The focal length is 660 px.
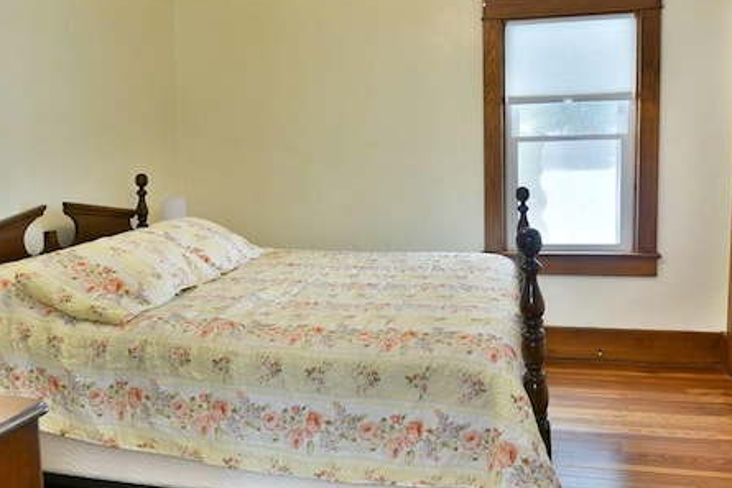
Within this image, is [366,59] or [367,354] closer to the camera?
[367,354]

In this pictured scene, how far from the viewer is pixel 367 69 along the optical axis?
4.02m

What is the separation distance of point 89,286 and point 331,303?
2.89 ft

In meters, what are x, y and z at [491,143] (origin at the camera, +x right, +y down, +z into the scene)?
(0.75, -0.60, 3.90)

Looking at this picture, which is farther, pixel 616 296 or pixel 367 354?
pixel 616 296

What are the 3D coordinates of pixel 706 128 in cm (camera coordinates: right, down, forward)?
(193, -65, 365)

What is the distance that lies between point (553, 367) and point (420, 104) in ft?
5.80

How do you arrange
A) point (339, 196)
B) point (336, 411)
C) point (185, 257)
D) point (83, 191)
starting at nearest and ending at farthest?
point (336, 411) → point (185, 257) → point (83, 191) → point (339, 196)

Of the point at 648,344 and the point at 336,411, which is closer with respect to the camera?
the point at 336,411

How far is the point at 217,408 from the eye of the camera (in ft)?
7.00

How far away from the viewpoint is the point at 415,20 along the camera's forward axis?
3.91 meters

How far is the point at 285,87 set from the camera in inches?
164

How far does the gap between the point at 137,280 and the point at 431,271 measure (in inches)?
49.9

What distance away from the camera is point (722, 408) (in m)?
3.23

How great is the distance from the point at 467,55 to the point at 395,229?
45.4 inches

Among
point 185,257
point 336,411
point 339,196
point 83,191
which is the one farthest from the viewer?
point 339,196

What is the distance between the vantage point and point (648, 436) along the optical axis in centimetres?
296

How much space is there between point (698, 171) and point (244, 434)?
9.71 feet

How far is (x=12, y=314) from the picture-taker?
2.38 metres

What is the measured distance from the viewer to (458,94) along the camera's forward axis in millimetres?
3918

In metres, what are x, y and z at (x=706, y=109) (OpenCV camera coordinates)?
(1.93, -0.76, 3.64)

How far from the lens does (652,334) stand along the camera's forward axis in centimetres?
388

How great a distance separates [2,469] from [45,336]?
4.19 ft
